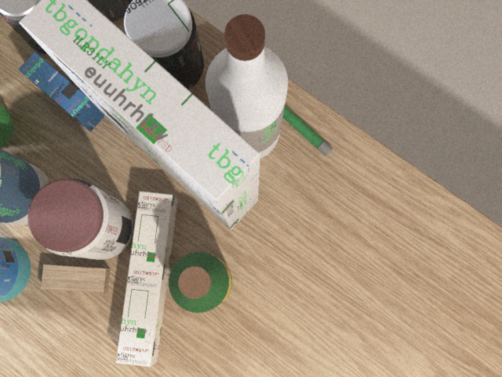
> What would a ruler say the block near column 75, row 279 is, lengthwise? [cm] A rough figure will do.
8 cm
> Tell me the width of the block near column 75, row 279 in the real world. [cm] A rough figure will do.
3 cm
> What does the jar near column 79, row 220 measure across? [cm] A rough figure will do.
7 cm
> Which of these is closer to the viewer: the block near column 75, row 279 or the jar near column 79, row 220?
The jar
